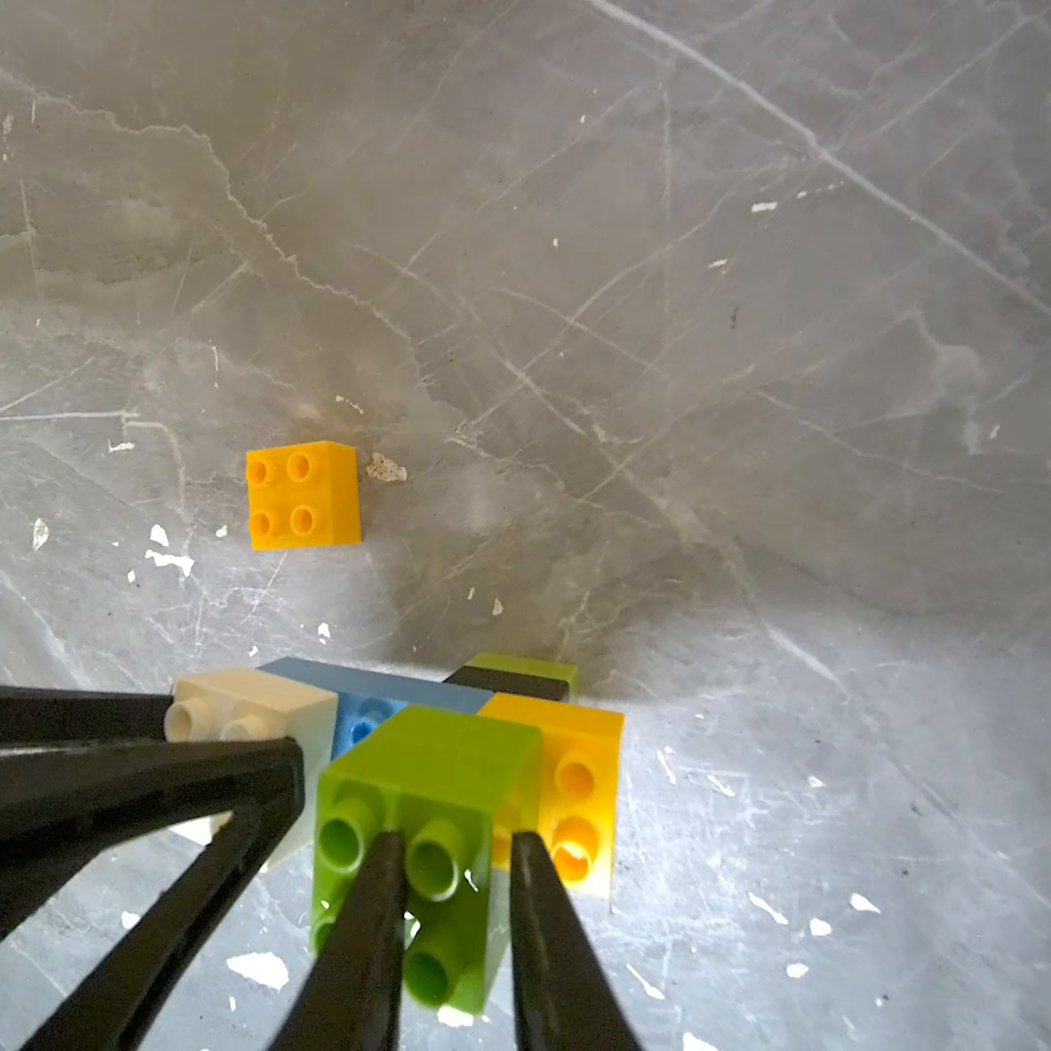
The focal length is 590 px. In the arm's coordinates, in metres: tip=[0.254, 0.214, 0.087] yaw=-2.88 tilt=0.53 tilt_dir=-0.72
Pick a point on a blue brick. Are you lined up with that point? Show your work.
Blue brick: pixel (373, 694)
Where the gripper would land: (455, 861)
Gap right in the image ≈ -0.031 m
Gap up in the image ≈ 0.013 m
Image right, in the arm's axes = (cos(yaw), sin(yaw)) = (cos(-2.88), sin(-2.88)) = (-0.966, -0.259)
Image up, in the arm's axes = (-sin(yaw), cos(yaw)) = (0.259, -0.966)
Move = gap right · image right + gap up · image up = -0.031 · (-0.966, -0.259) + 0.013 · (0.259, -0.966) = (0.033, -0.005) m
New position = tip + move = (0.254, 0.214) + (0.033, -0.005) = (0.287, 0.209) m
Length of the move = √(0.033² + (-0.005)²) = 0.033 m
Lined up (within 0.02 m)? 0.033 ≥ 0.02, so no
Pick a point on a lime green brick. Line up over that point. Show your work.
Lime green brick: pixel (496, 662)
Where the gripper would land: (455, 861)
Gap right in the image ≈ -0.012 m, after correcting for the viewing angle (in raw pixels, the point is right of the landing spot)
Gap up in the image ≈ 0.012 m
Image right, in the arm's axes = (cos(yaw), sin(yaw)) = (cos(-2.88), sin(-2.88)) = (-0.966, -0.259)
Image up, in the arm's axes = (-sin(yaw), cos(yaw)) = (0.259, -0.966)
Move = gap right · image right + gap up · image up = -0.012 · (-0.966, -0.259) + 0.012 · (0.259, -0.966) = (0.015, -0.008) m
New position = tip + move = (0.254, 0.214) + (0.015, -0.008) = (0.269, 0.206) m
Length of the move = √(0.015² + (-0.008)²) = 0.017 m
Lined up already (within 0.02 m)? 0.017 < 0.02, so yes
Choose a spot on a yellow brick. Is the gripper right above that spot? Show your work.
Yellow brick: pixel (303, 479)
Where the gripper would land: (455, 861)
Gap right in the image ≈ -0.069 m
Gap up in the image ≈ 0.061 m
Image right, in the arm's axes = (cos(yaw), sin(yaw)) = (cos(-2.88), sin(-2.88)) = (-0.966, -0.259)
Image up, in the arm's axes = (-sin(yaw), cos(yaw)) = (0.259, -0.966)
Move = gap right · image right + gap up · image up = -0.069 · (-0.966, -0.259) + 0.061 · (0.259, -0.966) = (0.082, -0.041) m
New position = tip + move = (0.254, 0.214) + (0.082, -0.041) = (0.336, 0.173) m
Length of the move = √(0.082² + (-0.041)²) = 0.092 m
Lined up (within 0.02 m)? 0.092 ≥ 0.02, so no
